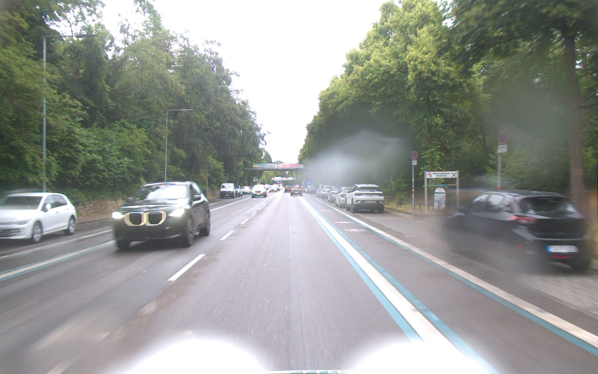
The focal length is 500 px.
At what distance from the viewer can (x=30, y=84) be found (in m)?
20.2

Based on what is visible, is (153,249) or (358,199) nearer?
(153,249)

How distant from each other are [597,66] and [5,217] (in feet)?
83.3

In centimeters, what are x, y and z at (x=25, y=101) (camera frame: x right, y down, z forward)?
(-1308, -371, 2363)

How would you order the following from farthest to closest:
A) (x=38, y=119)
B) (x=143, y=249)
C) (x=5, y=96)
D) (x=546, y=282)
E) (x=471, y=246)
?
(x=38, y=119), (x=5, y=96), (x=143, y=249), (x=471, y=246), (x=546, y=282)

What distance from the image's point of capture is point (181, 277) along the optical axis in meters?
8.33

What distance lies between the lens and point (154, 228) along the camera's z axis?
42.1ft

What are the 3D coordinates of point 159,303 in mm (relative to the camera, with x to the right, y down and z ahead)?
(-1882, 1485, 6564)

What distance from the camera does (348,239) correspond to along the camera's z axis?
14669 mm

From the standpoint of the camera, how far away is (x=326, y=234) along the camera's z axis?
15917 millimetres

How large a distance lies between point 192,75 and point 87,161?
25916 mm

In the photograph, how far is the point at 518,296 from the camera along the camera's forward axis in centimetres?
705

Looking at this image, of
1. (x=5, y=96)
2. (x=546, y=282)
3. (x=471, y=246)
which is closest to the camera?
(x=546, y=282)

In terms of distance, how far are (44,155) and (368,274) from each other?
19331 mm

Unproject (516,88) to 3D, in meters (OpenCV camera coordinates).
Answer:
(11.12, -4.77, 26.34)

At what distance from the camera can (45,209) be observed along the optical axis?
15823 millimetres

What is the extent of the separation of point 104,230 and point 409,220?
12920 mm

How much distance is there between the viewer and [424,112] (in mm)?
25216

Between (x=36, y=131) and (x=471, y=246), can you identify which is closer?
(x=471, y=246)

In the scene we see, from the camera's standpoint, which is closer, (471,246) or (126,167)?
(471,246)

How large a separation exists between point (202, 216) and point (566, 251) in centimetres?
937

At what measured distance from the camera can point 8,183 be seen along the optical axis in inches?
841

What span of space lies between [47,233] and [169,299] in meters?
11.2
